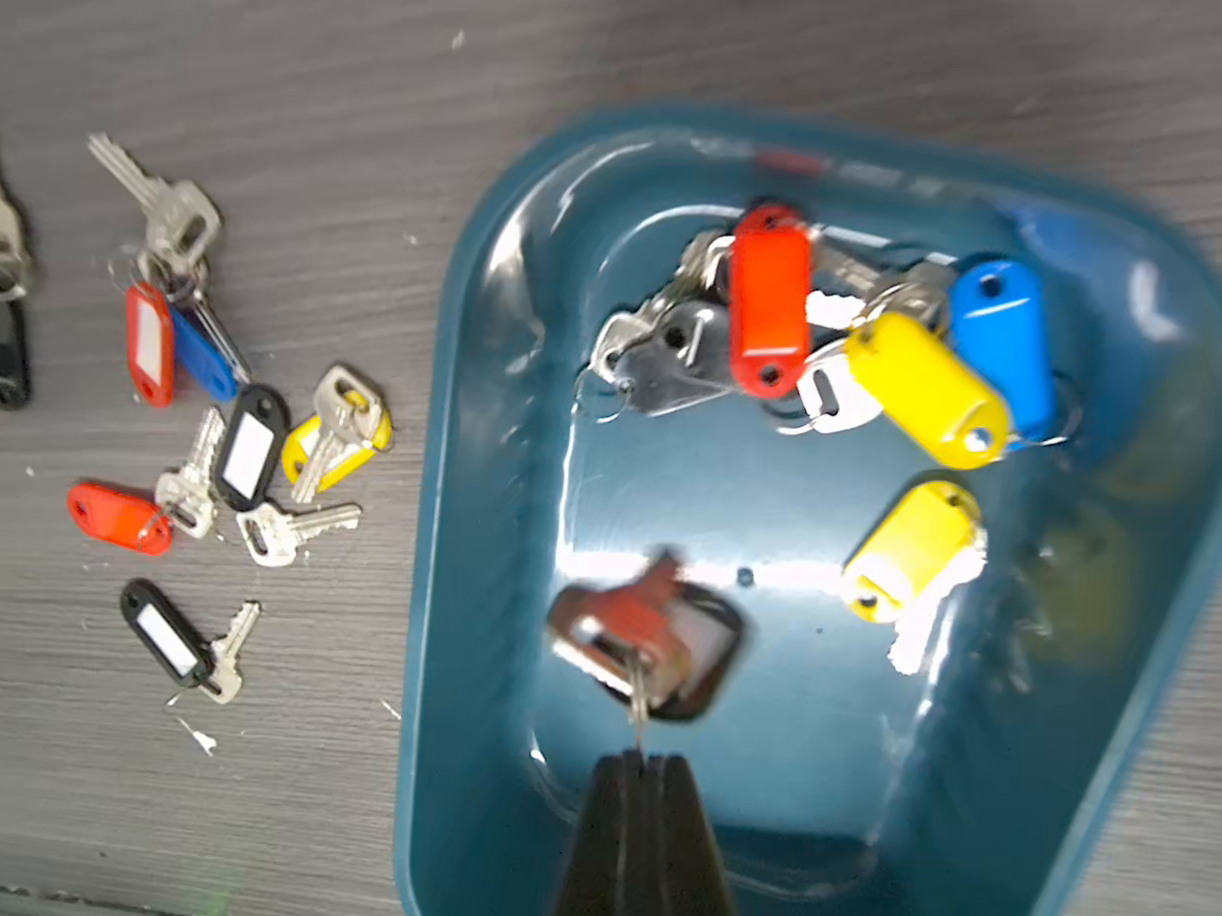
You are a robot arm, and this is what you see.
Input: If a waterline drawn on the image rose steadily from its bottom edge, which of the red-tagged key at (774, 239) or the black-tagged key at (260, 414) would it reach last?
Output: The red-tagged key.
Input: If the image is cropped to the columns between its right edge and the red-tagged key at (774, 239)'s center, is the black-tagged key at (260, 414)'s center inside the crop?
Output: No.
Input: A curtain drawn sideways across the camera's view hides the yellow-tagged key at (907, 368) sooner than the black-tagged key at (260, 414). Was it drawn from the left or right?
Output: Right.
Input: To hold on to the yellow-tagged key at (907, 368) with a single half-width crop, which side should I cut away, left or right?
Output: Left.
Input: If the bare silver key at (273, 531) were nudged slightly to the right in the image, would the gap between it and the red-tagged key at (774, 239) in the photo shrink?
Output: Yes.
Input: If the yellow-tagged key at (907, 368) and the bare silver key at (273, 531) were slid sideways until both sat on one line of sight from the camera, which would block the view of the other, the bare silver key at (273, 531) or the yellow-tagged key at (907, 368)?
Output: The yellow-tagged key.
